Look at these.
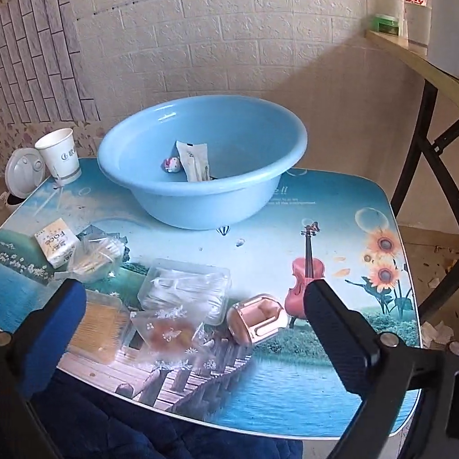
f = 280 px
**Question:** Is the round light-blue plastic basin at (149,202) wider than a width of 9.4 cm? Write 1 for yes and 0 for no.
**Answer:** 1

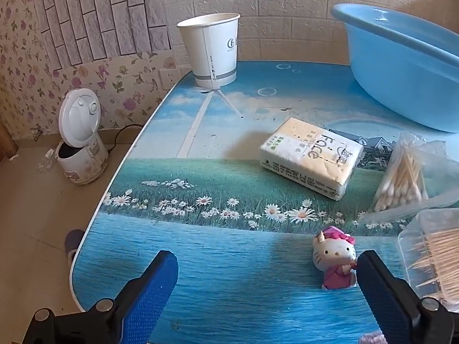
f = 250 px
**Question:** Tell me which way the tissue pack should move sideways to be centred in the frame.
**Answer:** Left

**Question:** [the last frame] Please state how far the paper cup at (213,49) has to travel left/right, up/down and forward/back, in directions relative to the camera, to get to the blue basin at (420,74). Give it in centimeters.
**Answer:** Right: 19.7 cm, then down: 5.3 cm, then back: 7.0 cm

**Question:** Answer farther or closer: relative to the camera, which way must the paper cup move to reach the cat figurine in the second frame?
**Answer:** Closer

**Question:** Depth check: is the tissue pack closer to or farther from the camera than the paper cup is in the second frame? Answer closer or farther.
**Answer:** Closer

